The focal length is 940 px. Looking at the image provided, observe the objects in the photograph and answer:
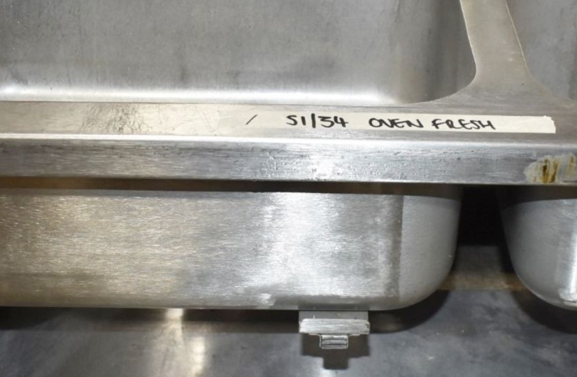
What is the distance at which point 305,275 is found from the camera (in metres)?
1.02

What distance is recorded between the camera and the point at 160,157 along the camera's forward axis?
86cm

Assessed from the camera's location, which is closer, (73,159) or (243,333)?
(73,159)

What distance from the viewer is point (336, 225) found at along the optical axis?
3.21 ft

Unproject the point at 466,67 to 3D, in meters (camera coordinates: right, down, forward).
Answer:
(0.20, -0.14, 1.07)

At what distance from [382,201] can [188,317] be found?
81 cm

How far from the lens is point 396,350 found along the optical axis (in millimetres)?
1596

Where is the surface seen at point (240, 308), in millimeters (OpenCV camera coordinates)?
(-51, 130, 1029)

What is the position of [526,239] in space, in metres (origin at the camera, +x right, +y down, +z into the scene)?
(0.27, 0.06, 1.03)

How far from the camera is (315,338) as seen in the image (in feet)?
5.14

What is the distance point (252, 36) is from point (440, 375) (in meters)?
0.63

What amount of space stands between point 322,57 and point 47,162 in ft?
2.15

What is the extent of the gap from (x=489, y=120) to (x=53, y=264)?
0.47m

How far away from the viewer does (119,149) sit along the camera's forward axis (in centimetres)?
86

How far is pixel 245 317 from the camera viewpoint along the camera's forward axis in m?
1.69

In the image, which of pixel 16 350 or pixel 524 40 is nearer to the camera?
pixel 524 40

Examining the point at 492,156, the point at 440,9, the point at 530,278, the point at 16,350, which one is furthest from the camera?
the point at 16,350

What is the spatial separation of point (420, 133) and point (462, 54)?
0.91 feet

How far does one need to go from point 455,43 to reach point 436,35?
5.5 inches

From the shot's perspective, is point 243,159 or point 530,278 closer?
point 243,159

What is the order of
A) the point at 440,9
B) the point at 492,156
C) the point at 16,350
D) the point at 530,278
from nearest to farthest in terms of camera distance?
1. the point at 492,156
2. the point at 530,278
3. the point at 440,9
4. the point at 16,350

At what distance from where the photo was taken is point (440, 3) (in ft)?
4.28

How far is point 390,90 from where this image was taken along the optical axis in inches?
56.4
